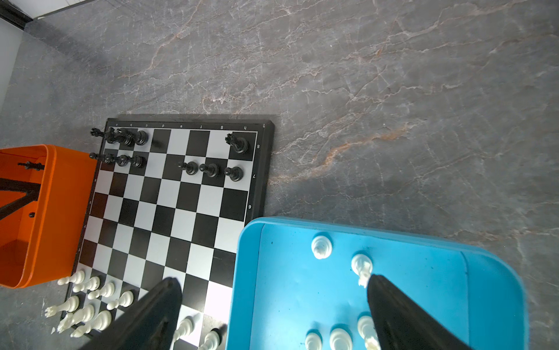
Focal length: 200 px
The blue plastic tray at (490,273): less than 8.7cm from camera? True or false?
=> False.
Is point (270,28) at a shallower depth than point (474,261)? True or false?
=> False.
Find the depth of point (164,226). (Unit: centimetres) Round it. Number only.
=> 24
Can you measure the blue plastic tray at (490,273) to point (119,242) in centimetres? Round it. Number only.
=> 38
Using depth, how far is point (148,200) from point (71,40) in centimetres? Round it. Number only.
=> 42
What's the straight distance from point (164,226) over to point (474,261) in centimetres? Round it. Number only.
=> 30
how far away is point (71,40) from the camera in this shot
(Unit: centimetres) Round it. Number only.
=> 41
